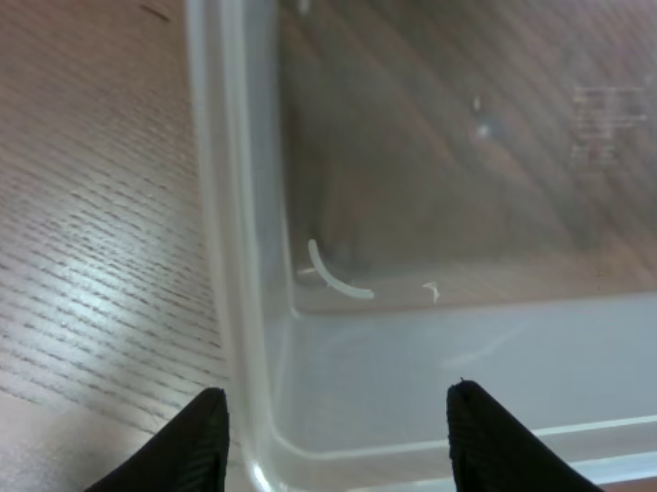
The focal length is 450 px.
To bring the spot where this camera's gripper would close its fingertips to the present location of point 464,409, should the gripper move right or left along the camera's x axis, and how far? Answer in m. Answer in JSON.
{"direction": "right", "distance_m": 0.019}

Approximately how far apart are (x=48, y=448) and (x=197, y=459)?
17.9 centimetres

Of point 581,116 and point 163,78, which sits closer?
point 163,78

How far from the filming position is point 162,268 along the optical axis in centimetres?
19.0

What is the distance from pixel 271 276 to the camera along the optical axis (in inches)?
7.91

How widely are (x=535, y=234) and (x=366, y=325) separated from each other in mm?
103

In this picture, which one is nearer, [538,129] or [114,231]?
[114,231]

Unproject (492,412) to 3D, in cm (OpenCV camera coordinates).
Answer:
(2.8, 2.8, 7.3)

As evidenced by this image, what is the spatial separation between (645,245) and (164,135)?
265 mm

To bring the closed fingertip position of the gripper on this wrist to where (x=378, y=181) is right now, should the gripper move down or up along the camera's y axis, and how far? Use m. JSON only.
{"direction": "up", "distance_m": 0.063}

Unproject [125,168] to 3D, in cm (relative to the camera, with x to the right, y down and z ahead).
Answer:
(-7.8, -3.0, 17.5)

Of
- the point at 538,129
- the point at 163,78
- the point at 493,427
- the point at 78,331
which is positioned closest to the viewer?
the point at 493,427

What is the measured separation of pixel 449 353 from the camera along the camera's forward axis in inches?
9.20

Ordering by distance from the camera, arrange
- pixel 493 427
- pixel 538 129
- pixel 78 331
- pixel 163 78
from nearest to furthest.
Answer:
pixel 493 427, pixel 163 78, pixel 78 331, pixel 538 129

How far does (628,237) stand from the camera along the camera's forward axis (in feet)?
0.81

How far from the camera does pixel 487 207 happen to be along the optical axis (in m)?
0.22

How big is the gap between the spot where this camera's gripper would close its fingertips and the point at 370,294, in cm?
12.3

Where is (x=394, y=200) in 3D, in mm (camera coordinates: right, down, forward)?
(31, -21, 205)

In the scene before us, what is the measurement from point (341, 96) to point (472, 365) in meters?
0.16

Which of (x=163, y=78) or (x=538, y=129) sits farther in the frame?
(x=538, y=129)

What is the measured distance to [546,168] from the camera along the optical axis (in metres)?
0.22

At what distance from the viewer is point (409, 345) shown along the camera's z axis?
0.747 ft

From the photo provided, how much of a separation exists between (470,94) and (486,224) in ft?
0.21

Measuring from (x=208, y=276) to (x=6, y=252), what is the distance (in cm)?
7.4

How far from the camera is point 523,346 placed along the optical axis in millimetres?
245

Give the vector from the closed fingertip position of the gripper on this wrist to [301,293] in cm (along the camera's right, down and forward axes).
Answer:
(-1.7, -1.2, 11.3)

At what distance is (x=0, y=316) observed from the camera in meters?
0.18
